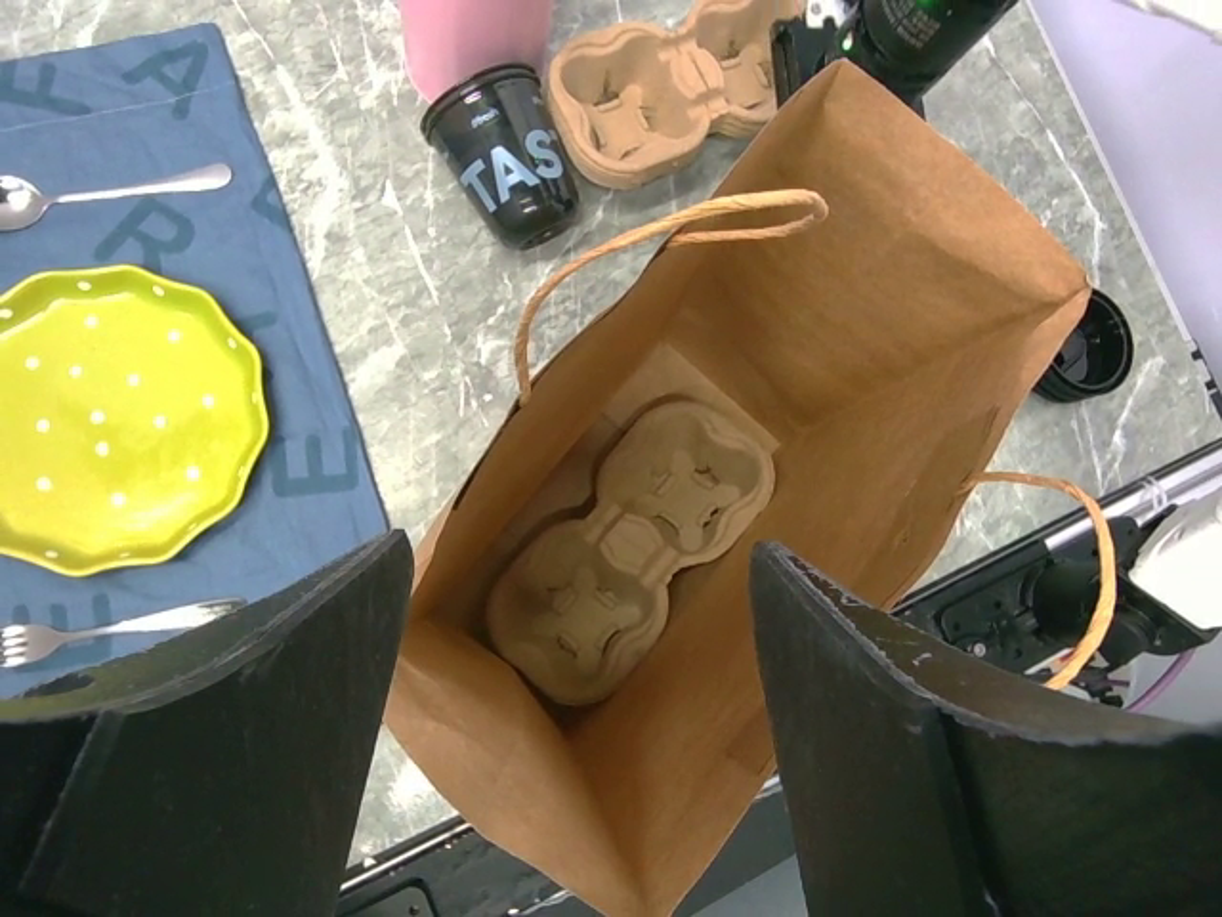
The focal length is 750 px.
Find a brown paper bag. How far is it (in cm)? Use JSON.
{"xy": [875, 342], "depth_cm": 37.3}
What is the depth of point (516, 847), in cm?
20.8
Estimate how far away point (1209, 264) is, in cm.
65.2
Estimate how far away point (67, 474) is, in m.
0.47
